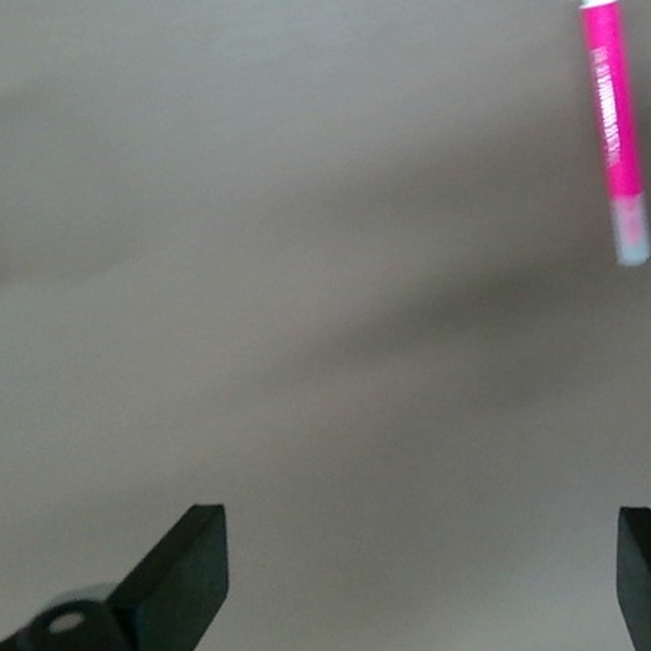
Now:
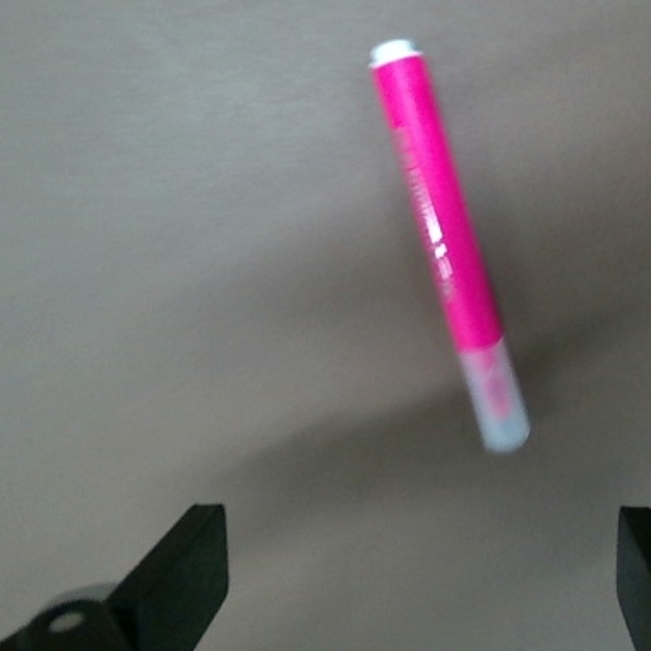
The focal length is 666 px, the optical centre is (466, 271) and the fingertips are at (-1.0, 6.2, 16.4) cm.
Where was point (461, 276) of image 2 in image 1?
[624, 149]
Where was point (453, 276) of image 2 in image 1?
[618, 149]
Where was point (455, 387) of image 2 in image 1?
[605, 221]
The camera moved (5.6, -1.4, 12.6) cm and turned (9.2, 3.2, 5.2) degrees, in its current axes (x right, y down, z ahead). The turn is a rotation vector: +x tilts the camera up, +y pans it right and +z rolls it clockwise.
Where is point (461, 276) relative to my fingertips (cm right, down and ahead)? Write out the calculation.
Match in image 1: (624, 149)
Lens distortion: small
Corrected for the turn = (624, 149) rotated by (-9.2, -3.2, -5.2) degrees = (576, 246)
Disparity in x = 576 - 461 = 115 px
Pixels from centre = 576 - 466 = 110 px
Depth = (focal length * move right - pixels from centre * move ahead) / disparity = (666 * 5.6 - 110 * 12.6) / 115 = (3729.6 - 1386) / 115 = 2343.6 / 115 = 20.4 cm
Right of the camera = (x - centre x) * depth / focal length = (461 - 466) * 20.4 / 666 = -0.2 cm
Down from the camera = (y - centre y) * depth / focal length = (276 - 271) * 20.4 / 666 = 0.2 cm
From the fingertips = (right, down, depth) - fingertips = (-0.2, 0.2, 20.4) - (-1.0, 6.2, 16.4) = (0.8, -6.0, 4.0) cm
Between the fingers? no
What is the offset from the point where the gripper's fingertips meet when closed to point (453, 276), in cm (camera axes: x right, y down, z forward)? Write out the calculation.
Match in image 1: (618, 149)
Lens distortion: small
Corrected for the turn = (618, 149) rotated by (-9.2, -3.2, -5.2) degrees = (570, 247)
Disparity in x = 570 - 453 = 117 px
Pixels from centre = 570 - 466 = 104 px
Depth = (focal length * move right - pixels from centre * move ahead) / disparity = (666 * 5.6 - 104 * 12.6) / 117 = (3729.6 - 1310.4) / 117 = 2419.2 / 117 = 20.7 cm
Right of the camera = (x - centre x) * depth / focal length = (453 - 466) * 20.7 / 666 = -0.4 cm
Down from the camera = (y - centre y) * depth / focal length = (276 - 271) * 20.7 / 666 = 0.2 cm
From the fingertips = (right, down, depth) - fingertips = (-0.4, 0.2, 20.7) - (-1.0, 6.2, 16.4) = (0.6, -6.0, 4.3) cm
Between the fingers? no
